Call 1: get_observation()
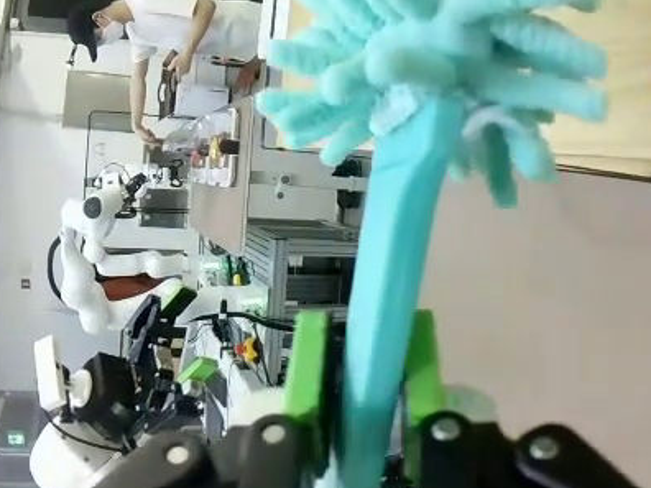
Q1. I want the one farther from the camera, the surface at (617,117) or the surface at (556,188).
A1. the surface at (556,188)

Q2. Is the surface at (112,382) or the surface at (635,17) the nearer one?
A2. the surface at (635,17)

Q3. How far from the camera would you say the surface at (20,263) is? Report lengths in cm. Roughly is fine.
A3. 555 centimetres

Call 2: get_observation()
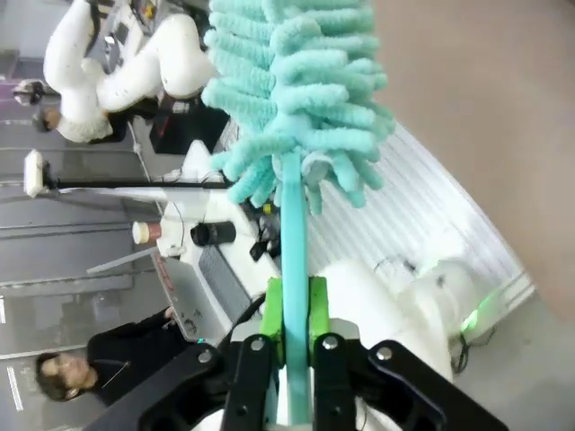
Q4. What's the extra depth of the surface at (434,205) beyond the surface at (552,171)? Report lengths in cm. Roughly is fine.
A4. 29 centimetres

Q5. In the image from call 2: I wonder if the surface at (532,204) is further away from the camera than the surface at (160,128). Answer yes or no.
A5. no

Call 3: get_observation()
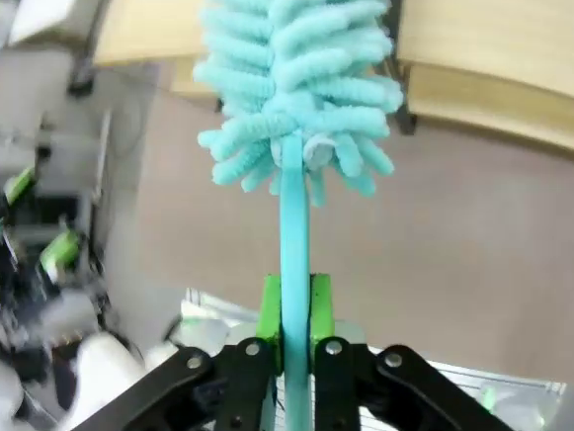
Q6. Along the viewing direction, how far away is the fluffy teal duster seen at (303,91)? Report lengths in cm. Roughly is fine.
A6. 13 centimetres

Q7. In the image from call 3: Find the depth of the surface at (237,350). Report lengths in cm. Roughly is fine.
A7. 10 centimetres

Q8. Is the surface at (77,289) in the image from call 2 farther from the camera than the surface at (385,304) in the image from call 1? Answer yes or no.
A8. yes

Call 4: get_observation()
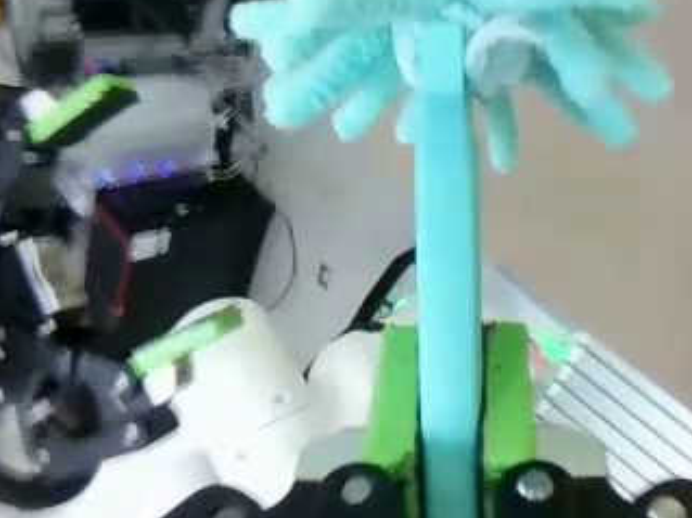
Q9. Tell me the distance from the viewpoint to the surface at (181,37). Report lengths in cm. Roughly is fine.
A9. 221 centimetres

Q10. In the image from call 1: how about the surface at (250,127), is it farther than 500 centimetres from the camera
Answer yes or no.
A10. no

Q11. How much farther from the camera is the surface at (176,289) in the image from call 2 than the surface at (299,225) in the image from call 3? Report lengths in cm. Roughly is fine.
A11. 92 centimetres

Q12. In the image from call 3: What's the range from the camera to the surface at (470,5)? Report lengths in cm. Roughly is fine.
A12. 25 centimetres

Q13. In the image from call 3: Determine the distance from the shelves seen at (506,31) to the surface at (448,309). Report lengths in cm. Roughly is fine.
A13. 49 centimetres

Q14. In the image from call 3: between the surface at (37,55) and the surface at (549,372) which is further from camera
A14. the surface at (37,55)

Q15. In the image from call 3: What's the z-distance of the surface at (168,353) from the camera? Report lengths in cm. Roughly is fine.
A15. 71 centimetres

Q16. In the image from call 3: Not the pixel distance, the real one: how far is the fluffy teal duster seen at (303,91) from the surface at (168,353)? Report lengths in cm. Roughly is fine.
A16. 73 centimetres

